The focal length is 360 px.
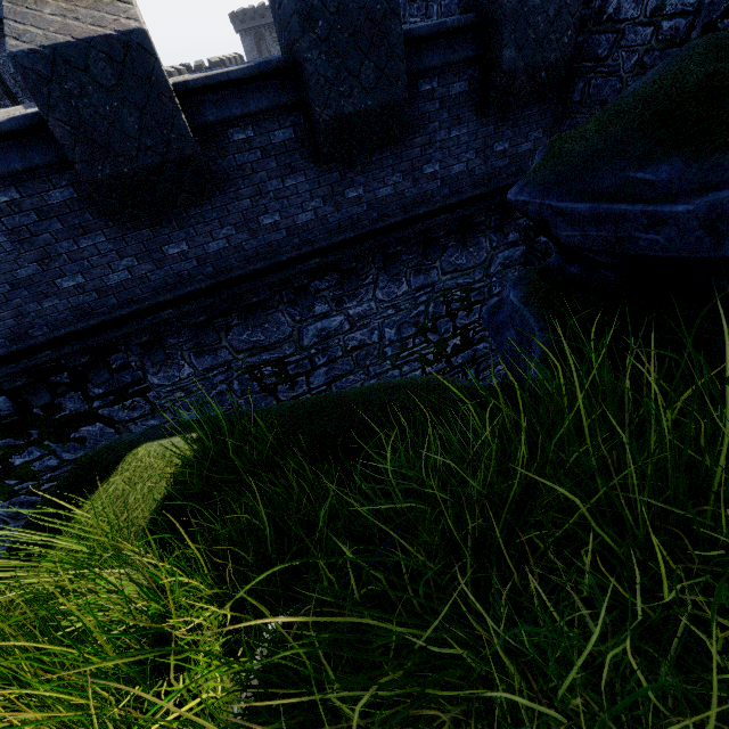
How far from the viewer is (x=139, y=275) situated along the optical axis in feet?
18.4

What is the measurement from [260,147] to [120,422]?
6016mm

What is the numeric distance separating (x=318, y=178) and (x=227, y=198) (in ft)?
4.78

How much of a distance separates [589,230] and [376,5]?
381 cm

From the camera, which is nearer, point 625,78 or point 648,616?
point 648,616

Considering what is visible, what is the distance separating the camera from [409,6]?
9.70 metres

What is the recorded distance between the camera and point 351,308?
26.8 ft

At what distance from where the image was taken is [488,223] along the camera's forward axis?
27.2 ft

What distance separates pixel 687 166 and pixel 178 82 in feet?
18.1

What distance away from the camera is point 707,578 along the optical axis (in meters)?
1.11

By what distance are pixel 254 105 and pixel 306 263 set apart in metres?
2.47

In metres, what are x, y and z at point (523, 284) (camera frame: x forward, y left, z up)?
(4.53, -1.97, 1.00)

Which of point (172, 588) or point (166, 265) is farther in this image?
point (166, 265)

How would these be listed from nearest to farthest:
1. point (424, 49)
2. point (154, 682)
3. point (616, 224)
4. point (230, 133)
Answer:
point (154, 682) → point (616, 224) → point (230, 133) → point (424, 49)

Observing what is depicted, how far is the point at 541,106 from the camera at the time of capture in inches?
261

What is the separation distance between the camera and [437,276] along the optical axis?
28.2 feet

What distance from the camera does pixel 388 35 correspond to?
4688 mm

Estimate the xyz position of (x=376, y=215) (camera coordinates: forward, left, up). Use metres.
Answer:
(6.59, -0.22, 2.69)

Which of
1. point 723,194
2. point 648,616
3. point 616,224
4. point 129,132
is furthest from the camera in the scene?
point 129,132

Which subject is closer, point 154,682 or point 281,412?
point 154,682

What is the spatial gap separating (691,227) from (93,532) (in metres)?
5.40

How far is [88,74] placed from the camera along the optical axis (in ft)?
12.6

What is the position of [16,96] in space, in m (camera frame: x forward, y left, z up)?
(23.42, 22.36, 17.24)
